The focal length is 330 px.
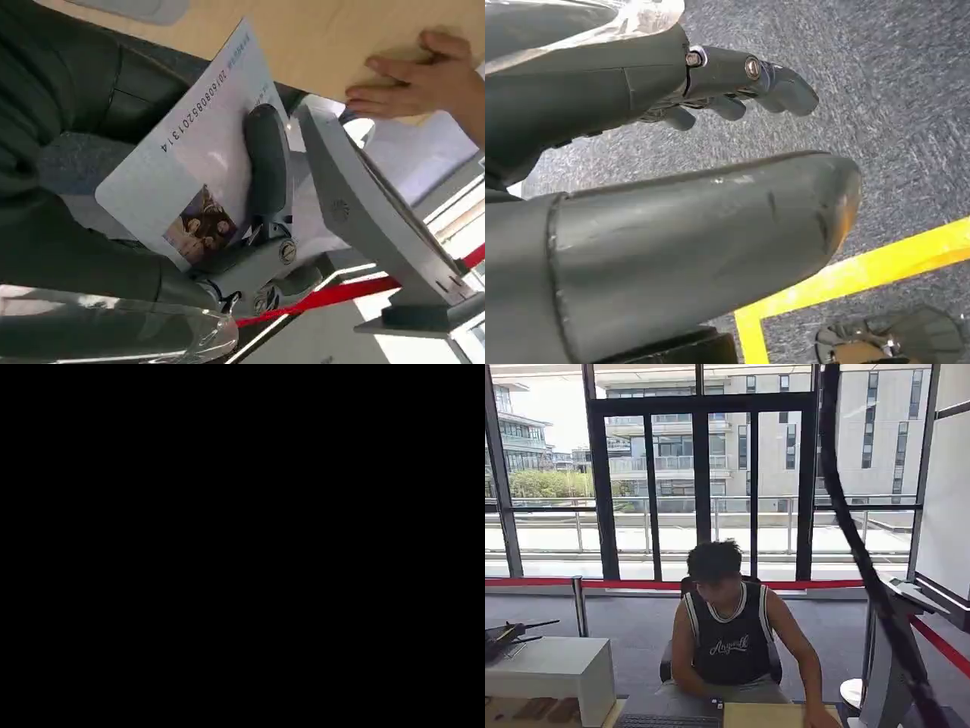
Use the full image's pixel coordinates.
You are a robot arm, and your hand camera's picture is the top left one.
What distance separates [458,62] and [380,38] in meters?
0.118

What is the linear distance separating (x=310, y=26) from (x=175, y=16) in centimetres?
14.5

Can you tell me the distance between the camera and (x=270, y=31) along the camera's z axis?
0.301 m

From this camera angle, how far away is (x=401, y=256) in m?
1.069

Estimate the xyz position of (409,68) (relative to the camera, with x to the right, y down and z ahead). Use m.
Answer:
(0.206, -0.140, 0.388)

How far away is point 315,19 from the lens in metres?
0.310

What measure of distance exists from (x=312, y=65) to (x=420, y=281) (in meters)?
0.932

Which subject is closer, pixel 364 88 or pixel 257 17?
pixel 257 17

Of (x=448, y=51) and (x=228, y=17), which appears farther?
(x=448, y=51)

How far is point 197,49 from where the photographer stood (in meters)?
0.285

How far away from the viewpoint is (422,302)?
0.993 metres

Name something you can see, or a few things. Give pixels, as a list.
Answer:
- white card (188, 159)
- slanted grey sensor panel (369, 213)

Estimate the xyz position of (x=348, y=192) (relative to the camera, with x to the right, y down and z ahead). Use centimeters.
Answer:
(42.5, 4.1, 127.9)

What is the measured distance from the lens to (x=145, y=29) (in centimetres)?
25.3

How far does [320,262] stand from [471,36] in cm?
312.8

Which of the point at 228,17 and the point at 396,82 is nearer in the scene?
the point at 228,17

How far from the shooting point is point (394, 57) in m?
0.388

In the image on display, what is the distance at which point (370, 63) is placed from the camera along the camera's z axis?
37.9 cm
